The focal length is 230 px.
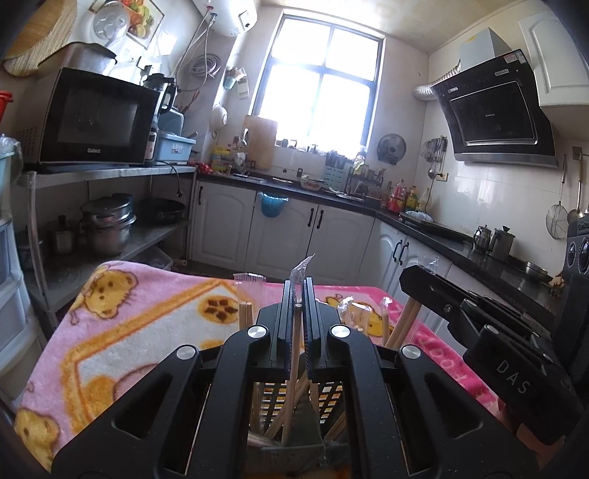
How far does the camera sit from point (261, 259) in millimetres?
1574

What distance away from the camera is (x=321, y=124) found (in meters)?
1.953

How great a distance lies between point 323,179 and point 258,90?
3.529 ft

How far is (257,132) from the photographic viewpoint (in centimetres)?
181.8

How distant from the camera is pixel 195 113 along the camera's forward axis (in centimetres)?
148.5

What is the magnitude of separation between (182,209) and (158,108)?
2.189 feet

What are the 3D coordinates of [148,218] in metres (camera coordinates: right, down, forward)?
(-0.837, -0.094, 1.117)

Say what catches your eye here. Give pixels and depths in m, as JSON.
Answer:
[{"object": "pink cartoon blanket", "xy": [147, 317], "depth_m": 0.330}, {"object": "black slotted basket", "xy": [333, 396], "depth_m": 0.195}]

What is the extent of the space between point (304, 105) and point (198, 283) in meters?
1.972

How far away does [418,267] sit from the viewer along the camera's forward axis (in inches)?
4.85

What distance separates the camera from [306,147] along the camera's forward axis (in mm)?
1948

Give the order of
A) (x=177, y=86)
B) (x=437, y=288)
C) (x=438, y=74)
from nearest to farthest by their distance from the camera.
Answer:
(x=437, y=288), (x=177, y=86), (x=438, y=74)

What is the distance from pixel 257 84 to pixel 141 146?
1641 mm

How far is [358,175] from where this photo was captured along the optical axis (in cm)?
190.1

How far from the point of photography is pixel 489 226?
100.7 cm

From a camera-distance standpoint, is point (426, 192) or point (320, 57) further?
point (320, 57)

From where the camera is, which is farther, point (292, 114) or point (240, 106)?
point (292, 114)

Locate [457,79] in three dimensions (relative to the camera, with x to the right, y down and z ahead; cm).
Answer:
(100.0, -95.6, 86.4)
